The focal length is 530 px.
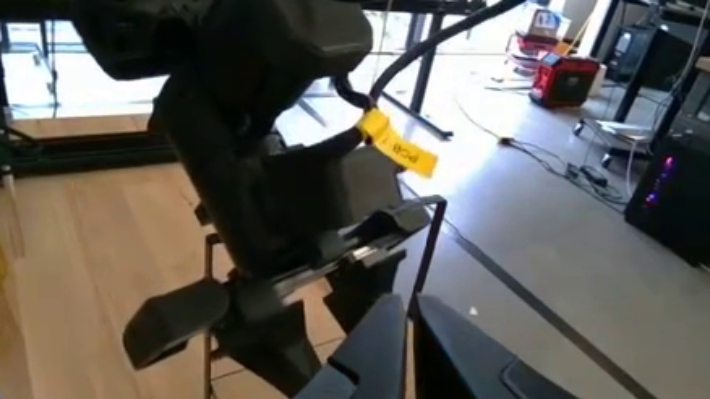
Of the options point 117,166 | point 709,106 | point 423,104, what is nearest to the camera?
point 117,166

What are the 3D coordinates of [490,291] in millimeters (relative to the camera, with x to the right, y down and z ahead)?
(537, 363, 2065)

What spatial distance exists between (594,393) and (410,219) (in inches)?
65.56

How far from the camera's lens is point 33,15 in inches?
36.29

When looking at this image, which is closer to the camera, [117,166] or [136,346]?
[136,346]

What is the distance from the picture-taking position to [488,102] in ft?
13.54

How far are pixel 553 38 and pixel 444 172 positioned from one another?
2688 millimetres

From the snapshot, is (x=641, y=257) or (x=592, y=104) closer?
(x=641, y=257)

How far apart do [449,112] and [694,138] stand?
1601 millimetres

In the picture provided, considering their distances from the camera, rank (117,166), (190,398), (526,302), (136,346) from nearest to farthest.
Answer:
1. (136,346)
2. (190,398)
3. (117,166)
4. (526,302)

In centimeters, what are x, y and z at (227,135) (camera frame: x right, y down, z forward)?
(-6.3, -3.2, 26.4)

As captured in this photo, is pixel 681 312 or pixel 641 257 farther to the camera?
pixel 641 257

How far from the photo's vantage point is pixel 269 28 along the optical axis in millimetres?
224

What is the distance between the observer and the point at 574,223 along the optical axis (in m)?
2.69

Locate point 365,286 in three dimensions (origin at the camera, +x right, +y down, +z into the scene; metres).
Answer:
(0.006, 0.049, 0.296)

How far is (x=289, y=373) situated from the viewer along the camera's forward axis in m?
0.26

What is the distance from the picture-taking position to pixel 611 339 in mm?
1918

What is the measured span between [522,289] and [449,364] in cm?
216.2

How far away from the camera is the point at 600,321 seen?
2004 mm

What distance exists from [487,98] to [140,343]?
14.016ft

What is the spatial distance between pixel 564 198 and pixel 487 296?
116.4 cm

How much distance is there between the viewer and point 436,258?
7.203ft

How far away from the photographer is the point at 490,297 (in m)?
2.02
